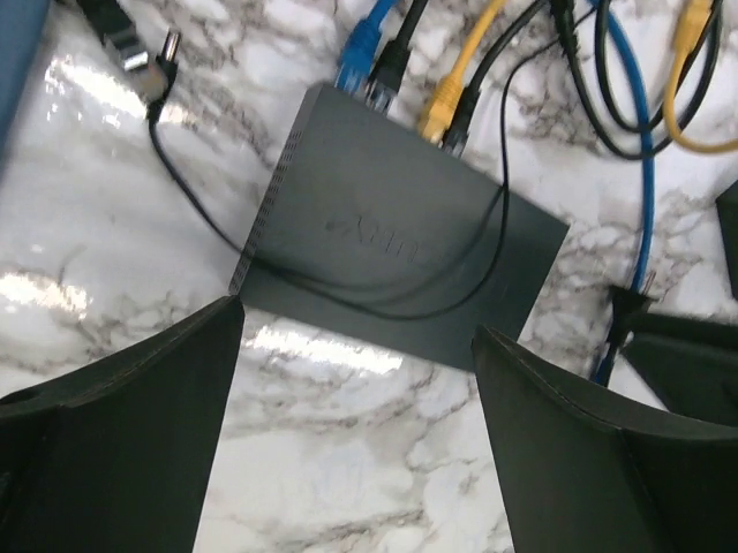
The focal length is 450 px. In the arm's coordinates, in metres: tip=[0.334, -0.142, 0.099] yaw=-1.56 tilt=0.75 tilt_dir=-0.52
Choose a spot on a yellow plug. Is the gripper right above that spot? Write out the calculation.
Yellow plug: pixel (436, 118)
Where the gripper would land: (303, 296)
Offset right in the picture ~ 0.070 m
Offset up in the picture ~ 0.077 m
Picture right, in the arm's axes = (cos(yaw), sin(yaw)) = (cos(-1.56), sin(-1.56)) = (0.011, -1.000)
Picture up, in the arm's axes = (-sin(yaw), cos(yaw)) = (1.000, 0.011)
Move = offset right * picture right + offset up * picture up = 0.070 * (0.011, -1.000) + 0.077 * (1.000, 0.011) = (0.078, -0.069) m
Goal = tip + move = (0.334, -0.142) + (0.078, -0.069) = (0.412, -0.211) m
Distance to move = sqrt(0.078**2 + (-0.069)**2) = 0.104 m
Lined up (within 0.02 m)? 0.104 >= 0.02, so no
